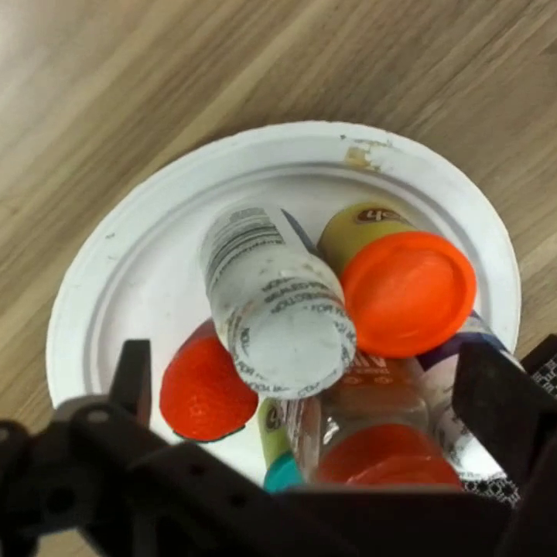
1. Estimate the white bottle at column 286, row 335's real width, not how big it looks in the image. No need to be exact.
4 cm
2. Distance of the white bottle at column 286, row 335 relative to the white plate at column 314, row 165? No need to be exact.
8 cm
3. Please tell me the depth of the white bottle at column 286, row 335 as seen from the camera. No need to be exact.
17 cm
4. what is distance of the white plate to the camera
No need to be exact.
22 cm
